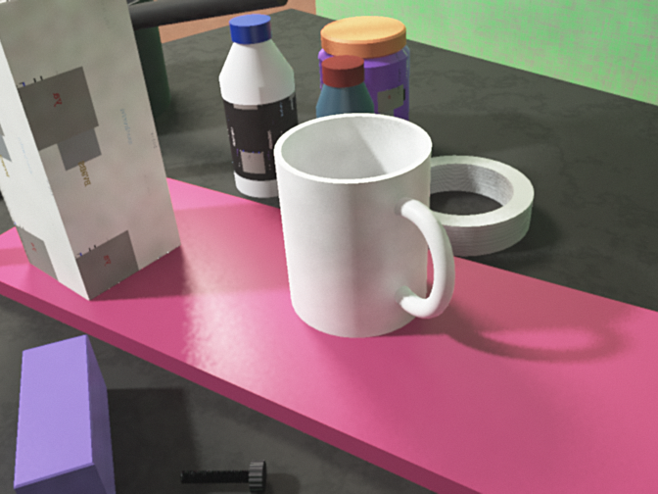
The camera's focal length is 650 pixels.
**How far apart are the mug at 361,224 and the bolt at 231,476 in real space, point to point?**
132 millimetres

**Tell me if the bolt at 231,476 is beyond 500 millimetres from the camera. (Y/N)**
N

**Is the block at 63,422 or is the spot at pixel 406,77 the farther one from the camera?**
the spot at pixel 406,77

**Could you estimate how far the mug at 361,224 is from the camera?**
316 millimetres

**Next: the spot at pixel 442,359 or the spot at pixel 585,144, which is closer to the camera?**
the spot at pixel 442,359

**how far away is the spot at pixel 559,113 from the camera in this shot**
620 millimetres

**distance camera the spot at pixel 249,406**
338 millimetres

**What is the depth value of the spot at pixel 11,400?**
352 millimetres

